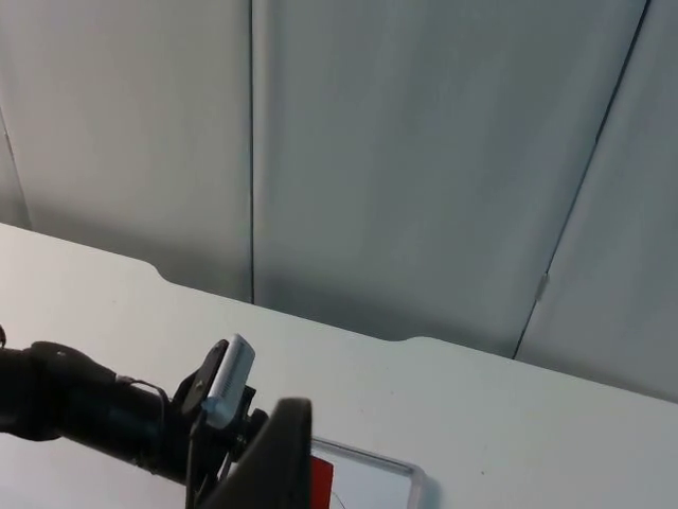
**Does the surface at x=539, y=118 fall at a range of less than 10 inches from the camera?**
No

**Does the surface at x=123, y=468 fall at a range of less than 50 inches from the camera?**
Yes

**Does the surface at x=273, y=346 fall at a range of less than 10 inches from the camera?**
No

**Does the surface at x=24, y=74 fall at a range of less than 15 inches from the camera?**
No

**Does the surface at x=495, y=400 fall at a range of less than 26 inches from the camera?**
No

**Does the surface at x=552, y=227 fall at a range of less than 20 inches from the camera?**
No

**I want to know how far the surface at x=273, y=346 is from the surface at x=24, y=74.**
I get 19.9 inches.

